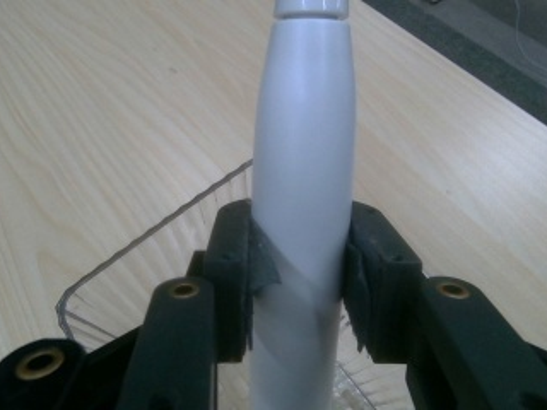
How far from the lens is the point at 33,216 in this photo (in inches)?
9.05

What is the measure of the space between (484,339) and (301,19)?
7.0cm

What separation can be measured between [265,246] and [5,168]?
242mm

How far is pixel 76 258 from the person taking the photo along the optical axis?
0.716 feet

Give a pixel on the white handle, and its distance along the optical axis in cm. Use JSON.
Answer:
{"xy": [303, 171], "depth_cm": 8.3}

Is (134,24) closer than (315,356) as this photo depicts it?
No

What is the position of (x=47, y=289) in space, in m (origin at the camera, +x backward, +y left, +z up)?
(-0.208, 0.131, -0.049)

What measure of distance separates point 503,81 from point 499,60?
0.108 metres

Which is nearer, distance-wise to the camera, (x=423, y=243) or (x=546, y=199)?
(x=423, y=243)

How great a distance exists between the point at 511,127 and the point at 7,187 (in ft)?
1.240

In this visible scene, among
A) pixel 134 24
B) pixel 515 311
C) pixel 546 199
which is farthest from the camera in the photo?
pixel 134 24

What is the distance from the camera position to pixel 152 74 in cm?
30.3

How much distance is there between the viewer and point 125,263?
219 millimetres

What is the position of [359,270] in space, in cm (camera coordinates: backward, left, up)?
(-8.4, -1.9, -1.5)

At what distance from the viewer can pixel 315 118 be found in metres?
0.081

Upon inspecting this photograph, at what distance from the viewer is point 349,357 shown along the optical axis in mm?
204

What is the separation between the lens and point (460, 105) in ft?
1.029

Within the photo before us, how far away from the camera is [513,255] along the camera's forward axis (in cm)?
24.6
